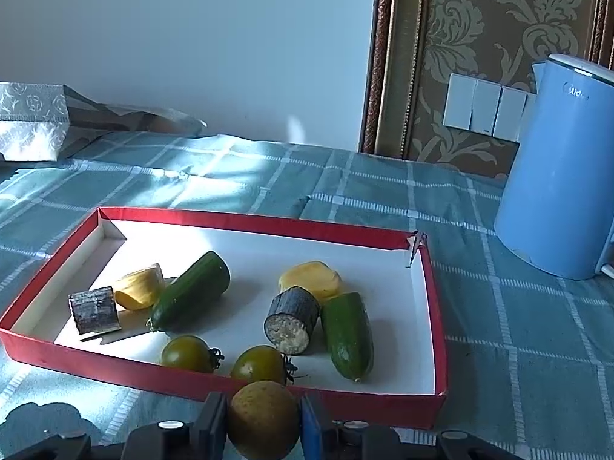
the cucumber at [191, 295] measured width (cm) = 3.2
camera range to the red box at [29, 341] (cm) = 28.5
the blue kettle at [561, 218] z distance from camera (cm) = 40.1
